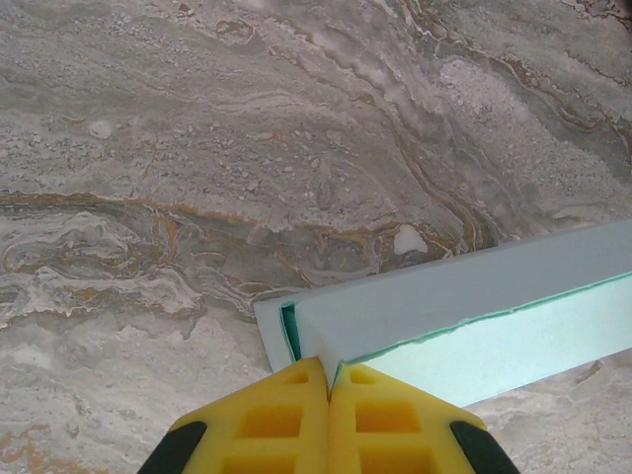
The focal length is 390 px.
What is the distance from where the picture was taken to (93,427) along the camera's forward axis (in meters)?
0.180

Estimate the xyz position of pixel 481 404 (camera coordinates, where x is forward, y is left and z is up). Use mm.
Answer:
(226, -94, -98)

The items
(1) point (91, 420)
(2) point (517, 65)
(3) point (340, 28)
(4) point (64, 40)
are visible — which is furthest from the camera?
(2) point (517, 65)

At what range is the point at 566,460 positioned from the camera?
235 millimetres

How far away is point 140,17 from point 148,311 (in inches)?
6.36

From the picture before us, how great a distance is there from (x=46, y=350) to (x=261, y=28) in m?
0.207

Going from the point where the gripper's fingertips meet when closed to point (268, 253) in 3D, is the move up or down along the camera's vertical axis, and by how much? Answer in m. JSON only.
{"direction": "up", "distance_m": 0.026}

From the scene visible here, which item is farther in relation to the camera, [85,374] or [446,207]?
[446,207]

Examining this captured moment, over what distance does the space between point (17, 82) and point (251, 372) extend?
0.620 ft

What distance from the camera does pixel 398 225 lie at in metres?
0.232

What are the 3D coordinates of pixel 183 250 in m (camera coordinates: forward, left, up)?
(0.201, 0.071, -0.007)

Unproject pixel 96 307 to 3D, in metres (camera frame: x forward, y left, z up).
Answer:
(0.187, 0.110, -0.034)

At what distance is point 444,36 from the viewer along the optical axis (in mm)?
260

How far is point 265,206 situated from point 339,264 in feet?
0.172

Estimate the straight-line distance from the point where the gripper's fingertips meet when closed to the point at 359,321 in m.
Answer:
0.022

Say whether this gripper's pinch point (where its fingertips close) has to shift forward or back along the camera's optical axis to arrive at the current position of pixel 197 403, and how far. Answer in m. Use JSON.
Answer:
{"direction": "forward", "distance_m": 0.099}

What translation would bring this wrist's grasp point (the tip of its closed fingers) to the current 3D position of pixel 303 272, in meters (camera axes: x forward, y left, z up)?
(0.121, 0.011, 0.016)

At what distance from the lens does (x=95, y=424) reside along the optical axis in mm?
180

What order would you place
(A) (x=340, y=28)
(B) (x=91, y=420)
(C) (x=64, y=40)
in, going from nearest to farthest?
(B) (x=91, y=420)
(C) (x=64, y=40)
(A) (x=340, y=28)

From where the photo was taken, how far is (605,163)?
0.909ft

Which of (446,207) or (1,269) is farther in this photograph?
(446,207)

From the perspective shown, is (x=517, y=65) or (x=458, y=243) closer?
(x=458, y=243)

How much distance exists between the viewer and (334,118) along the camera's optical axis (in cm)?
23.2

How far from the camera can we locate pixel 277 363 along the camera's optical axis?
0.194 meters

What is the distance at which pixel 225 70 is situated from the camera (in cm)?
22.0

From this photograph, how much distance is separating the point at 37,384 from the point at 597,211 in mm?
349
